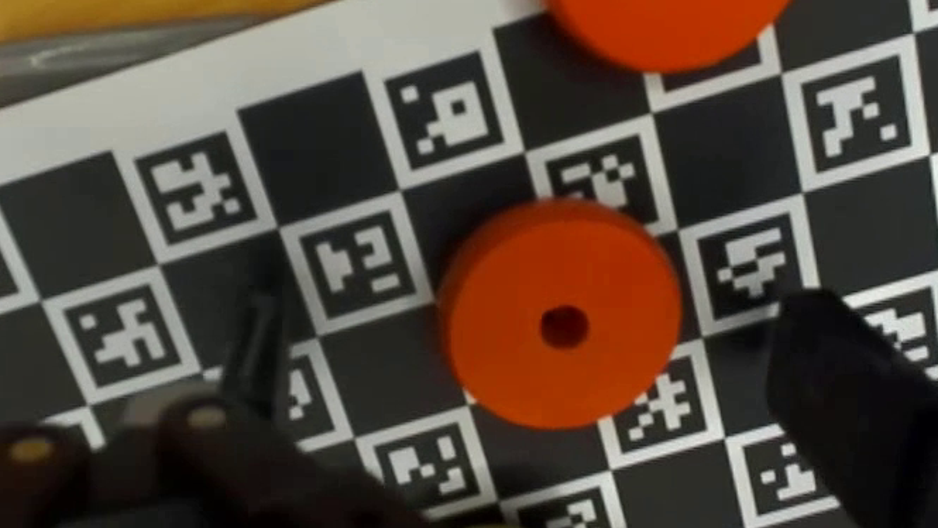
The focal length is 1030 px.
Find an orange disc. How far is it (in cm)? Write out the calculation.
Location: (560, 305)
Edges: (442, 323), (681, 304)
Apparent size = √((681 − 442)² + (323 − 304)²) = 240 px
Real size ≈ 3.6 cm
Depth = focal length × real size / apparent size = 1030 × 3.6 / 240 = 15.4 cm
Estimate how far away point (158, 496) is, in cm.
11.3
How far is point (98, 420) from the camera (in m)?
0.173
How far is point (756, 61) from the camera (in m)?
0.156
